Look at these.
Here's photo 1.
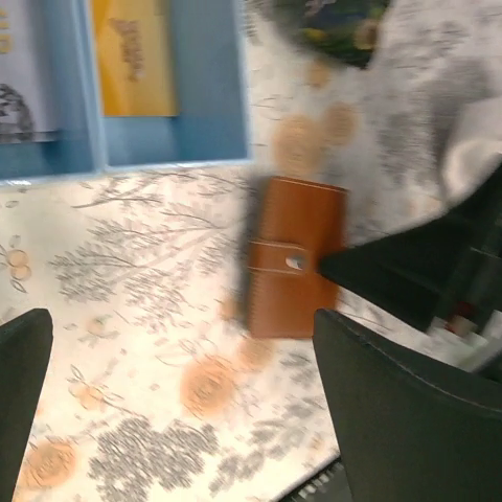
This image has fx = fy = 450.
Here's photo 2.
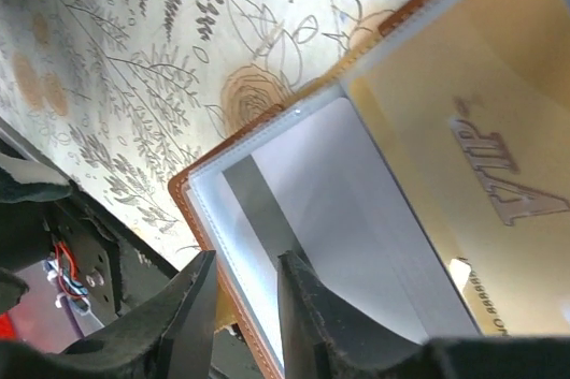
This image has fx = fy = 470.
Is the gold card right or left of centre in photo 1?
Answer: left
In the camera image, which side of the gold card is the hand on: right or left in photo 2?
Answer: left
